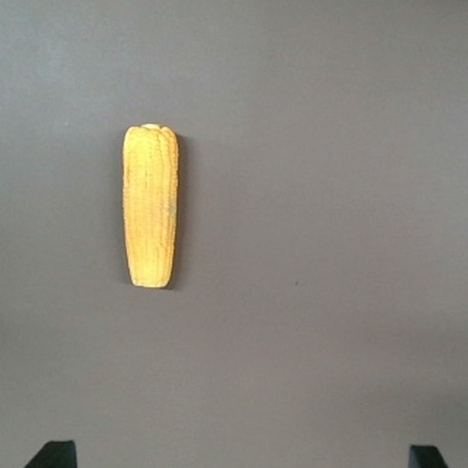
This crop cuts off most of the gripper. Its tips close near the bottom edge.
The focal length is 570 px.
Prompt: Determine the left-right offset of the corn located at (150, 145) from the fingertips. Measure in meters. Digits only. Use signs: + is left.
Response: +0.109

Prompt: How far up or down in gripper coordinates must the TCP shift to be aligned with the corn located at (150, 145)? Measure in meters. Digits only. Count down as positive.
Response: -0.117

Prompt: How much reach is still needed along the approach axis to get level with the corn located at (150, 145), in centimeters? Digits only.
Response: 37.2

